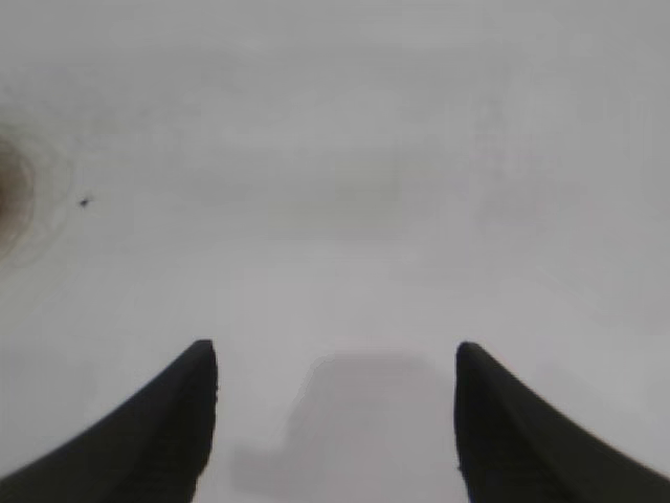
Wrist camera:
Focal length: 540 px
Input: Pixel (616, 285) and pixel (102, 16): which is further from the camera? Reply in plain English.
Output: When pixel (616, 285) and pixel (102, 16) are compared by camera distance, the farther is pixel (102, 16).
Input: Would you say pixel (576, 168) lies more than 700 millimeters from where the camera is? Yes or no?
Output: no
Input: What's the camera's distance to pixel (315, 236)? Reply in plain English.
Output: The camera is separated from pixel (315, 236) by 349 millimeters.
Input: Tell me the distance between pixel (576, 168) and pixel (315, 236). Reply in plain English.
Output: distance from pixel (576, 168) to pixel (315, 236) is roughly 173 millimeters
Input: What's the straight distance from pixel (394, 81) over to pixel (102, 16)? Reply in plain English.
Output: The straight-line distance between pixel (394, 81) and pixel (102, 16) is 220 millimeters.
